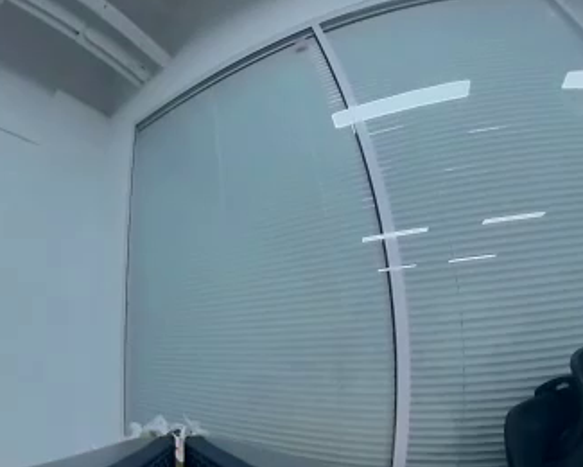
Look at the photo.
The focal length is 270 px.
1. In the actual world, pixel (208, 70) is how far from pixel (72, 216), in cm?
About 93.3 cm, straight-line.
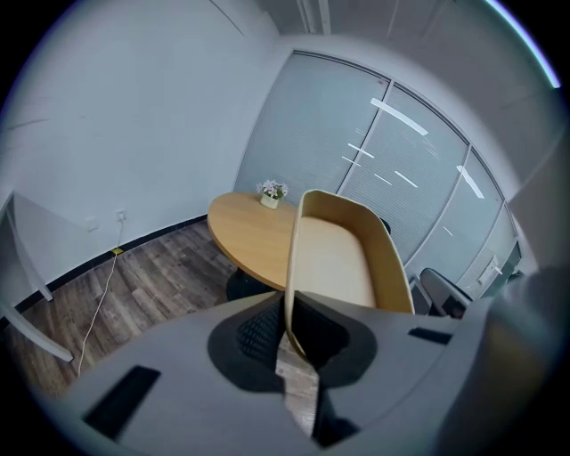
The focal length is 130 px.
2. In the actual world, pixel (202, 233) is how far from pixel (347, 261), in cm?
About 176.4 cm, straight-line.
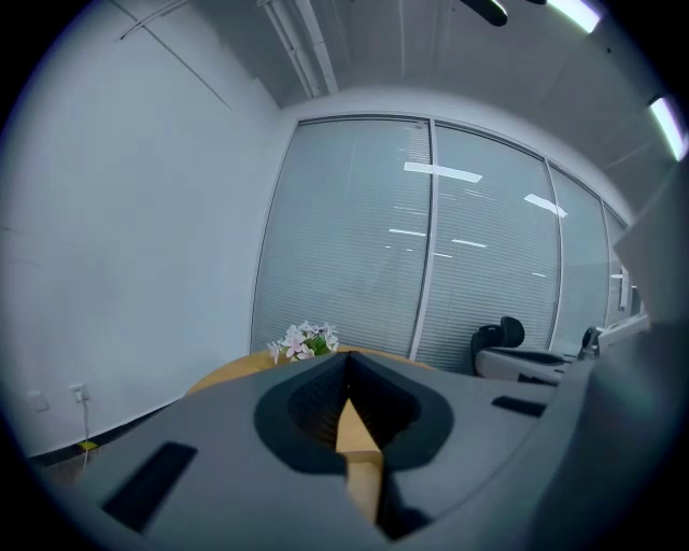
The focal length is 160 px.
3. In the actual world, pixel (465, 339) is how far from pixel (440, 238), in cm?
About 59.7 cm, straight-line.
